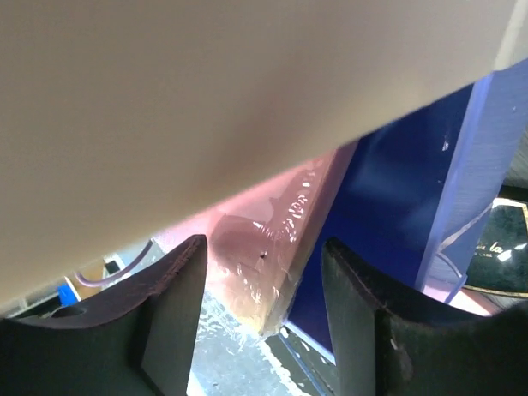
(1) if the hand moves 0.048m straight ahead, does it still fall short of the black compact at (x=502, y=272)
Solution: No
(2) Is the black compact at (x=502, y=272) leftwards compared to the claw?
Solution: No
